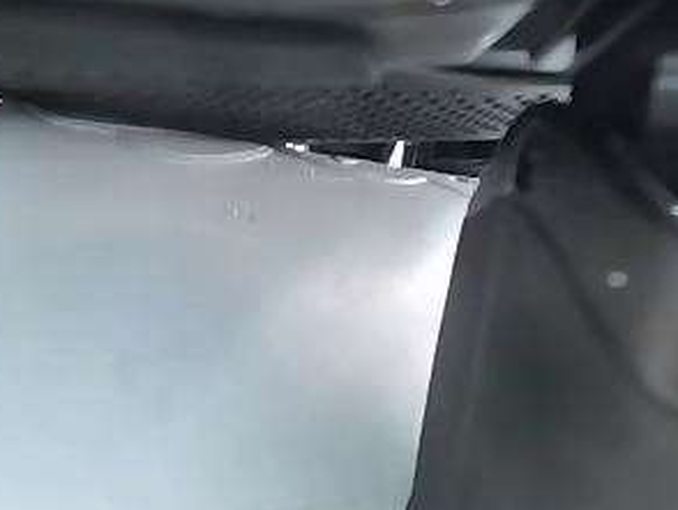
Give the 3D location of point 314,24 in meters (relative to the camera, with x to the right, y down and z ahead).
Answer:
(-0.002, -0.018, 0.057)

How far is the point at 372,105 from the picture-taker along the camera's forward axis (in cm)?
7.1

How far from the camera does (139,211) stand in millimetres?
78

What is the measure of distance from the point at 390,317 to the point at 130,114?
0.038 m

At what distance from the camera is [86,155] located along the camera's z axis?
77 millimetres

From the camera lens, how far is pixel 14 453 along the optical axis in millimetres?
73

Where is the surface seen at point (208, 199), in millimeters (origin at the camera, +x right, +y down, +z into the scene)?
(-15, -6, 80)

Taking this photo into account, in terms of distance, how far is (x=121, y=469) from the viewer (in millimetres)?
76

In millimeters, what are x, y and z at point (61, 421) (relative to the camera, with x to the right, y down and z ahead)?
(-31, 19, 74)

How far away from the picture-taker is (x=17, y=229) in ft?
0.244

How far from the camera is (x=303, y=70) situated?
2.51 inches

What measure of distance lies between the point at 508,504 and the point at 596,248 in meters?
0.025

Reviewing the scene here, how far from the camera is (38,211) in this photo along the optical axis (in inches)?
2.96

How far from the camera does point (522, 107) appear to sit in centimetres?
7.1

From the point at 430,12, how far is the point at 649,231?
23 mm
